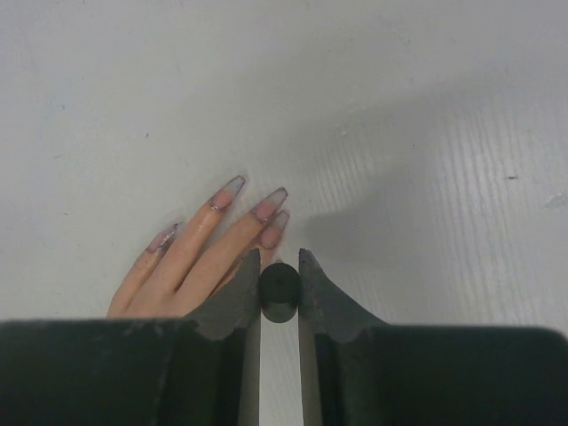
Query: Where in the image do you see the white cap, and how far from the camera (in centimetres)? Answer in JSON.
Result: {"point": null, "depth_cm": null}
Query: Please estimate how far the spot at (179, 366) lies from the spot at (97, 99). Use centimetres. Answer in JSON.
Result: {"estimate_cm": 25}
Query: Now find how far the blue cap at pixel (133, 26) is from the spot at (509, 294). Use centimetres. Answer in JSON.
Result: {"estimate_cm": null}
Query: Which one is less deep in the scene, the spot at (243, 167) or the spot at (524, 232)? Answer in JSON.
Result: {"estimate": "spot at (524, 232)"}
